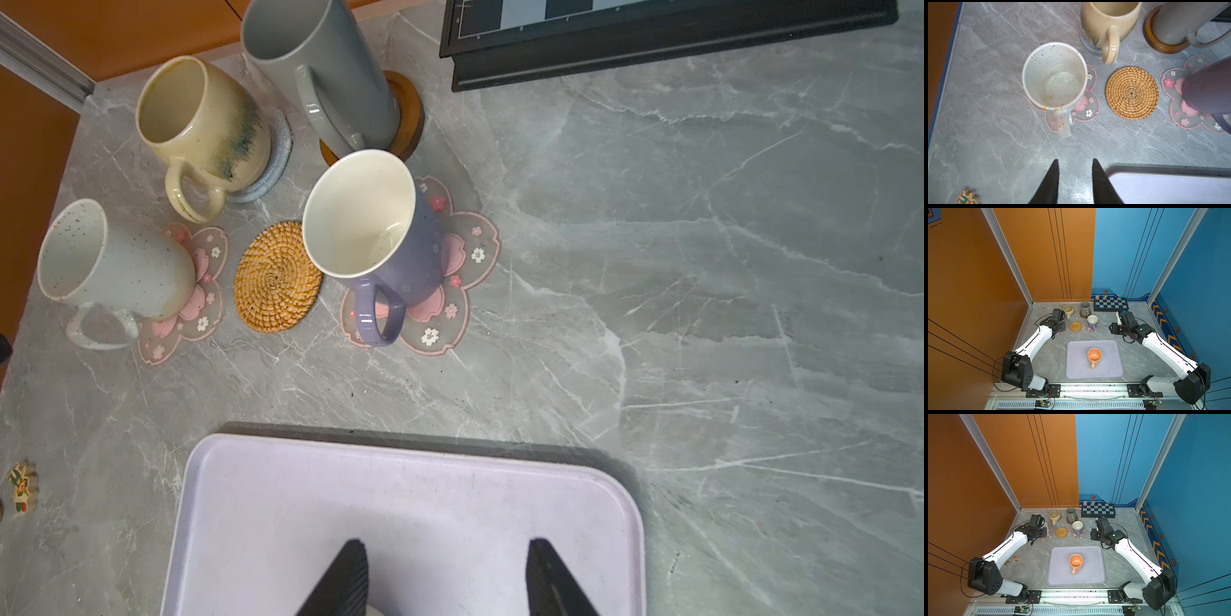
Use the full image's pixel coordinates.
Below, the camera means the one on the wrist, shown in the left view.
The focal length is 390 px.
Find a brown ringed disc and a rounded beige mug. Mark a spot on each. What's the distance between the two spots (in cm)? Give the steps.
Brown ringed disc: at (411, 109), depth ~ 36.5 cm
Rounded beige mug: at (204, 120), depth ~ 33.6 cm
Offset in the image plane ~ 17.7 cm
Depth offset = 36.5 - 33.6 = 2.9 cm
Total distance = sqrt(offset in the image plane**2 + depth offset**2) = sqrt(17.7**2 + 2.9**2) = 17.9 cm
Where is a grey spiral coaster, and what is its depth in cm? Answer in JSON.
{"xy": [276, 157], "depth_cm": 41.7}
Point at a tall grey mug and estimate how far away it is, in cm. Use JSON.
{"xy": [324, 65], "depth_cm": 27.9}
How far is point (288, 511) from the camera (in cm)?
33.0
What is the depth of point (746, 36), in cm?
28.7
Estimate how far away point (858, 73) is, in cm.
26.3
